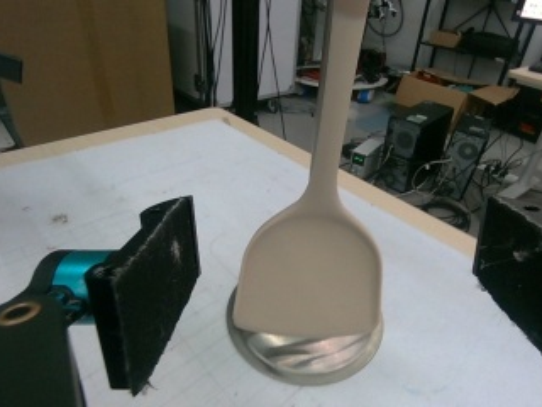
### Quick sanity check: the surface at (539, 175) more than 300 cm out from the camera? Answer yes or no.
No.

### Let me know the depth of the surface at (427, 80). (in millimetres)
Approximately 2524 mm.

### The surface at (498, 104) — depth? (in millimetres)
Approximately 2183 mm.

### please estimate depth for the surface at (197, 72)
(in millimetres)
Approximately 2275 mm.

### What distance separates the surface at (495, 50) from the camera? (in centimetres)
Approximately 250.7 cm.

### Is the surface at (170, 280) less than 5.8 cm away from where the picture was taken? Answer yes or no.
No.

